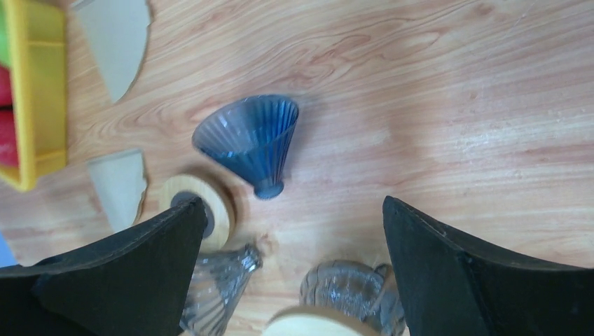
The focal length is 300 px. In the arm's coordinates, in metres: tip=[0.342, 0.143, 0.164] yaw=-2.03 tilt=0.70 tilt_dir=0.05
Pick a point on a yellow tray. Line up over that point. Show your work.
Yellow tray: pixel (36, 21)
Spot straight below the gripper: (348, 144)
Offset right in the image ≈ -0.340 m
Offset up in the image ≈ 0.125 m
Image right, in the arm's axes = (cos(yaw), sin(yaw)) = (cos(-2.03), sin(-2.03)) = (-0.443, -0.896)
Image up, in the arm's axes = (-sin(yaw), cos(yaw)) = (0.896, -0.443)
Move = offset right * image right + offset up * image up = -0.340 * (-0.443, -0.896) + 0.125 * (0.896, -0.443) = (0.263, 0.249) m
New position = tip + move = (0.342, 0.143) + (0.263, 0.249) = (0.605, 0.392) m
Distance to move = sqrt(0.263^2 + 0.249^2) = 0.362 m
Lined up before the move (within 0.02 m)? 0.362 >= 0.02, so no
